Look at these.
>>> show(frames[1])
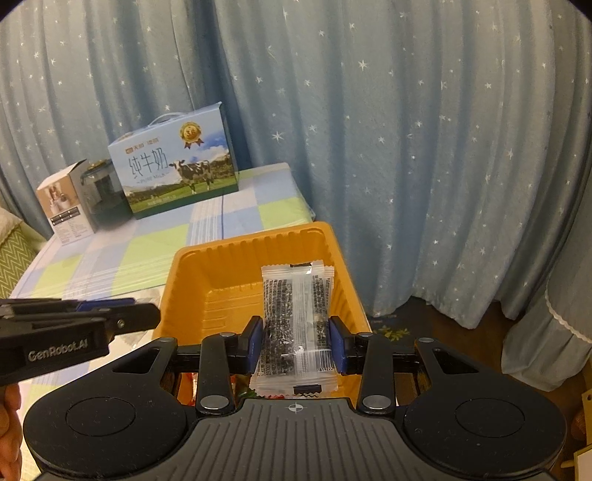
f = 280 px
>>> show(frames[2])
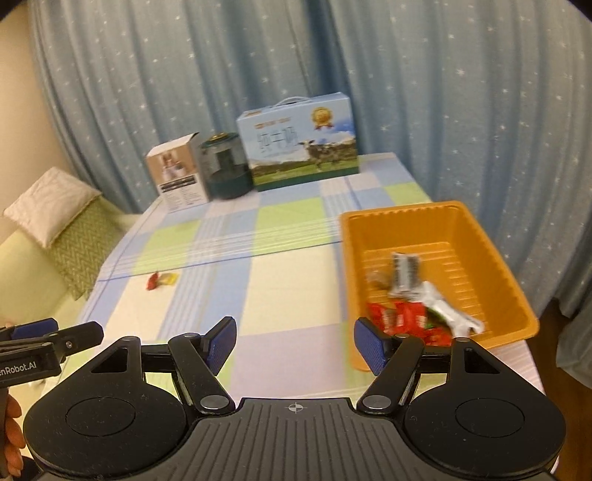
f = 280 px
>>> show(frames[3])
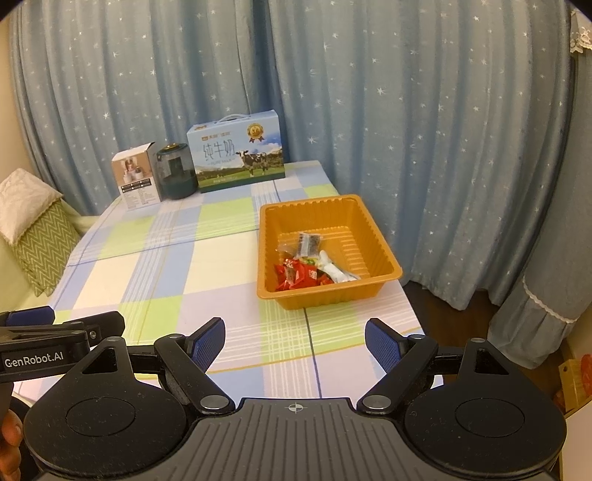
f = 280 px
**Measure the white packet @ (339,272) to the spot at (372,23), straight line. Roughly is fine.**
0.82 m.

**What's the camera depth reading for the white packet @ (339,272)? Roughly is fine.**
0.47 m.

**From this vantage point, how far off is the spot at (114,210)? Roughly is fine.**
0.82 m.

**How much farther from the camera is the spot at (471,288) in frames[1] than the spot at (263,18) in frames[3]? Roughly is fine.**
0.25 m.

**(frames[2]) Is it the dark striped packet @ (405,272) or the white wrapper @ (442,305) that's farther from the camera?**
The dark striped packet.

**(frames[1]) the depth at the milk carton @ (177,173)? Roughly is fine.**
0.57 m.

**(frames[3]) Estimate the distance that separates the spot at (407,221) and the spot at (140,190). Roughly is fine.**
1.05 m.

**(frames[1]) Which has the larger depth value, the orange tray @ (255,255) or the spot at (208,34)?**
The spot at (208,34).

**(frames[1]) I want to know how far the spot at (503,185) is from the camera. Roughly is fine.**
0.67 m.

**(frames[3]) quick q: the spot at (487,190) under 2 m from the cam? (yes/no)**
Yes.

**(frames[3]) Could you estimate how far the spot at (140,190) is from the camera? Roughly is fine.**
0.78 m.

